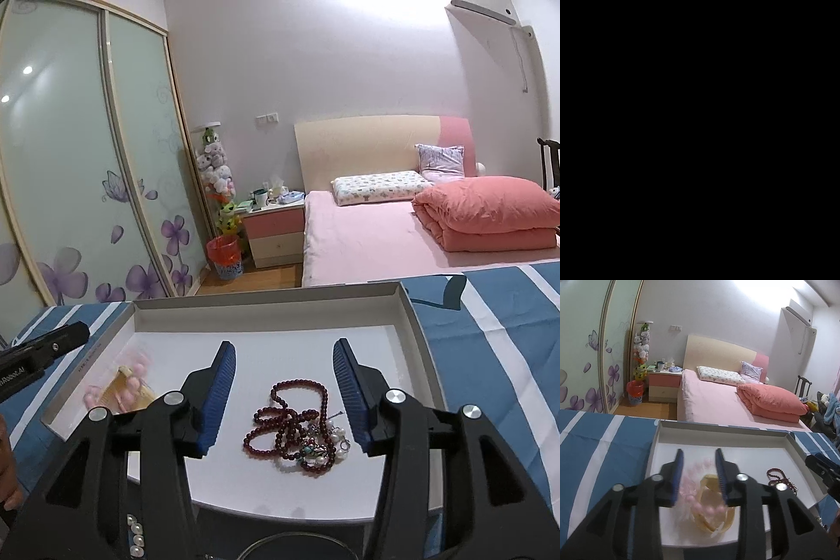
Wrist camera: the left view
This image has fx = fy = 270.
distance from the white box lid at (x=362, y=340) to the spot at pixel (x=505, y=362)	14.1 cm.
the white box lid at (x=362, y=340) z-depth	23.3 cm.
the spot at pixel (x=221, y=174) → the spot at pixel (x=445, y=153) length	174.0 cm.
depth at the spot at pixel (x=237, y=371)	23.0 cm.
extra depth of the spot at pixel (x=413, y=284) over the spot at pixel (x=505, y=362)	13.2 cm.
